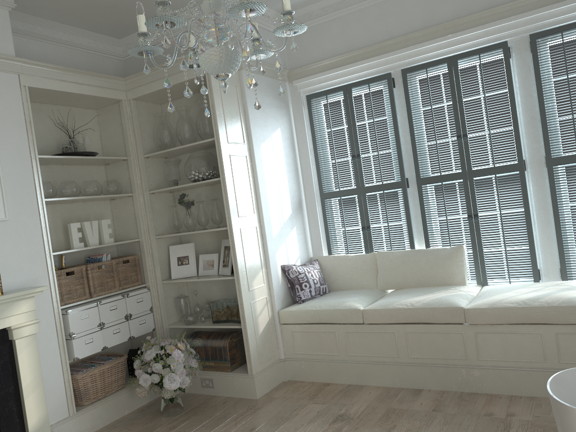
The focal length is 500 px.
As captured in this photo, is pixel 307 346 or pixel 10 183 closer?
pixel 10 183

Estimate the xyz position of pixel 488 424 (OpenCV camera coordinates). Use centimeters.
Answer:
(122, 127, 304)

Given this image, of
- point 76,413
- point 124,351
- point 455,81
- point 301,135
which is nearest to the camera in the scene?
point 76,413

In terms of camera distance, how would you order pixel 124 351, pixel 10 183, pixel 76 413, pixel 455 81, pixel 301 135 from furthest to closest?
pixel 301 135 → pixel 124 351 → pixel 455 81 → pixel 76 413 → pixel 10 183

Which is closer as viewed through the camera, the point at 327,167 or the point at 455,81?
the point at 455,81

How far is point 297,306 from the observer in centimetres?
430

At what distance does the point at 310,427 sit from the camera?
131 inches

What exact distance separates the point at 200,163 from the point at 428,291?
2.15 m

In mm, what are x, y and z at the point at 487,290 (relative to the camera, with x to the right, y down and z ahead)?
(1553, 579, 3875)

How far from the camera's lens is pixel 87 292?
3.97 m

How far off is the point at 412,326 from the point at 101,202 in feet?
9.54

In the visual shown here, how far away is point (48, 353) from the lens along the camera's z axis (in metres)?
3.56

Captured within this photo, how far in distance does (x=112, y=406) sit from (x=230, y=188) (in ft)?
6.45

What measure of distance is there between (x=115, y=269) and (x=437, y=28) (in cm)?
338

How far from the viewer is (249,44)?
4415mm

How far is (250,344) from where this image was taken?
400 cm

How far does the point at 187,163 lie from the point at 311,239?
148 cm

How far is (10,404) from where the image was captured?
10.5 feet

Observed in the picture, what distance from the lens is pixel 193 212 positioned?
4.51 m

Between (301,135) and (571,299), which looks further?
(301,135)

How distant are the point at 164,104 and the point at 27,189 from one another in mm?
1613

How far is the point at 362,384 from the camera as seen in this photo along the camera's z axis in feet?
13.0

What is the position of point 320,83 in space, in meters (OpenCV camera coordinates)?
(0.31, -1.27, 4.77)
